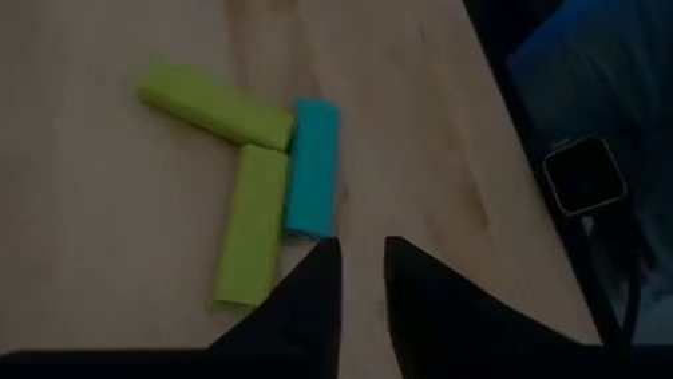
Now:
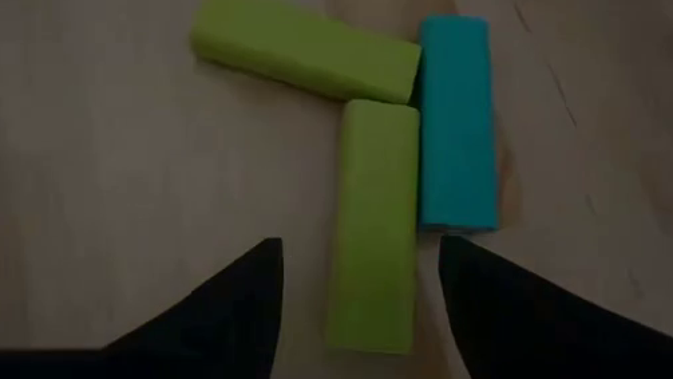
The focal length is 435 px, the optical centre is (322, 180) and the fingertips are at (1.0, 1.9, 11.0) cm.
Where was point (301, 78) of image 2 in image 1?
[213, 126]
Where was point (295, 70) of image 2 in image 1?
[209, 120]
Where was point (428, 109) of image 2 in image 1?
[297, 157]
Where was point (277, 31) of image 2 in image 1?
[200, 93]
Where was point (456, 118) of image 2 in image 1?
[313, 165]
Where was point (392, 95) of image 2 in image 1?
[274, 145]
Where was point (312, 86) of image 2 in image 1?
[220, 132]
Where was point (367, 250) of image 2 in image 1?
[246, 240]
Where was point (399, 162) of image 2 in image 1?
[273, 188]
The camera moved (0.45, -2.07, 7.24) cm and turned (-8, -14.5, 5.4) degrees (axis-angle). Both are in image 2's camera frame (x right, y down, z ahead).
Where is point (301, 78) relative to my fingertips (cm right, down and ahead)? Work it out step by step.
Same point in image 1: (213, 126)
Lens distortion: small, but the parallax is too slight for a reliable depth
Depth ≈ 14.8 cm
Right of the camera = (x - centre x) · depth / focal length = (301 - 322) · 14.8 / 435 = -0.7 cm
Down from the camera = (y - centre y) · depth / focal length = (78 - 180) · 14.8 / 435 = -3.5 cm
From the fingertips = (right, down, depth) - fingertips = (-0.7, -3.5, 14.8) - (1.0, 1.9, 11.0) = (-1.7, -5.4, 3.8) cm
Between the fingers? no
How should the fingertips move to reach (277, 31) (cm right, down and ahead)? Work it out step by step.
Same point in image 1: (200, 93)
Lens distortion: small
Without the rotation = (200, 93) rotated by (8, 14.5, -5.4) degrees = (300, 39)
Disparity in x = 300 - 277 = 23 px
Pixels from centre = 300 - 322 = -22 px
Depth = (focal length · move right - pixels from centre · move ahead) / disparity = (435 · 0.45 - (-22) · 7.24) / 23 = (195.75 - (-159.28)) / 23 = 355.03 / 23 = 15.4 cm
Right of the camera = (x - centre x) · depth / focal length = (277 - 322) · 15.4 / 435 = -1.6 cm
Down from the camera = (y - centre y) · depth / focal length = (31 - 180) · 15.4 / 435 = -5.3 cm
From the fingertips = (right, down, depth) - fingertips = (-1.6, -5.3, 15.4) - (1.0, 1.9, 11.0) = (-2.6, -7.2, 4.4) cm
Between the fingers? no
